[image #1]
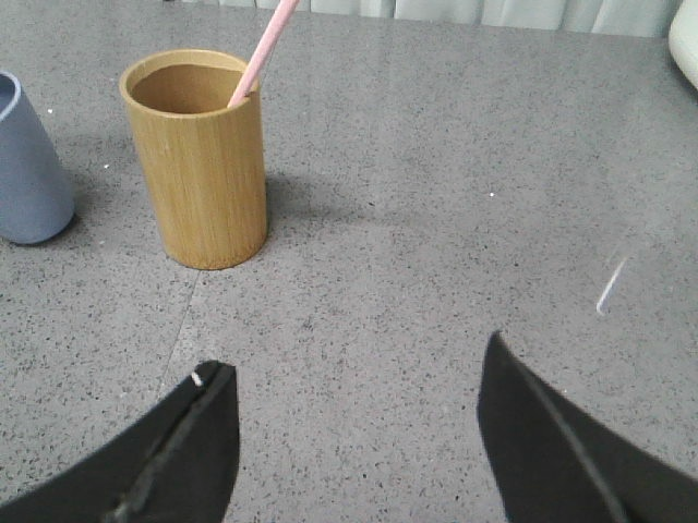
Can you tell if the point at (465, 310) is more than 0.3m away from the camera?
Yes.

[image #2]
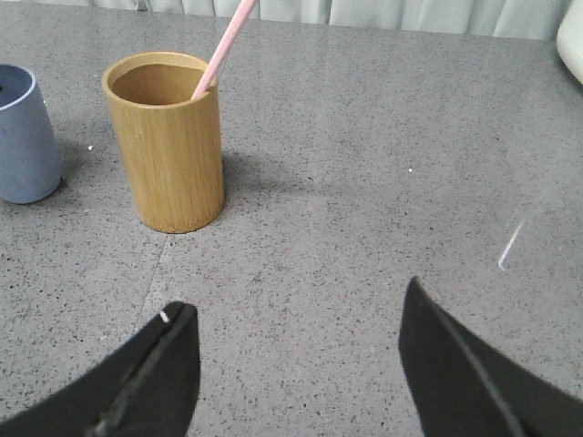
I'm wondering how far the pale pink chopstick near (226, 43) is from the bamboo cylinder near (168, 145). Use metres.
0.085m.

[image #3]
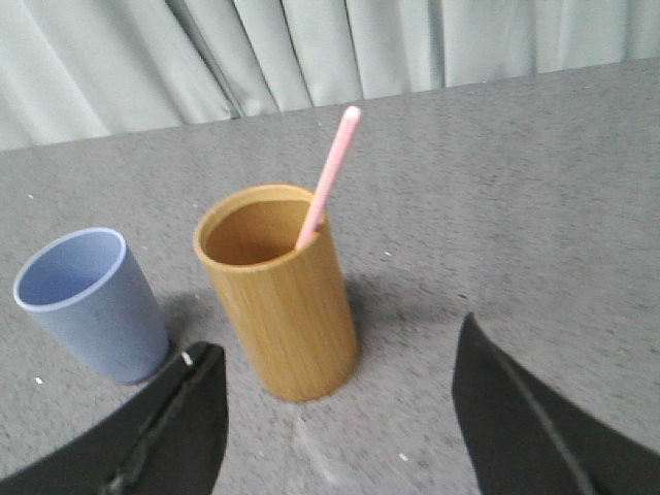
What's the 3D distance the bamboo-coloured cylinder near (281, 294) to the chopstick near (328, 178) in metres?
0.074m.

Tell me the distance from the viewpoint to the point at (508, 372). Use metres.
0.092m.

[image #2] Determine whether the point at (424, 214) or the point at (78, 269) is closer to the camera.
The point at (78, 269).

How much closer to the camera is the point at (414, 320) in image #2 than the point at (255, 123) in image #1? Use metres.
0.234m.

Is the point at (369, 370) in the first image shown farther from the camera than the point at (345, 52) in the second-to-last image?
No.

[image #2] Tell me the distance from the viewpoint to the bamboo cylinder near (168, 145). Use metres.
0.327m.

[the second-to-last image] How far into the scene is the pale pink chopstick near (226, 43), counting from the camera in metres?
0.291m.

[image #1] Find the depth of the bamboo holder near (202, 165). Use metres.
0.326m.

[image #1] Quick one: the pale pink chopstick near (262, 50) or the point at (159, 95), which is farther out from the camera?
The point at (159, 95).

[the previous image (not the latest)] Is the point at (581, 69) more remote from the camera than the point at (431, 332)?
Yes.

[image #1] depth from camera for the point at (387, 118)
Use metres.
0.544m.

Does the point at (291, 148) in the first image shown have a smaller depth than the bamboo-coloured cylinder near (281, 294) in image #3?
No.

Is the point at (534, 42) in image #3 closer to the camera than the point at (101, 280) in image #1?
No.

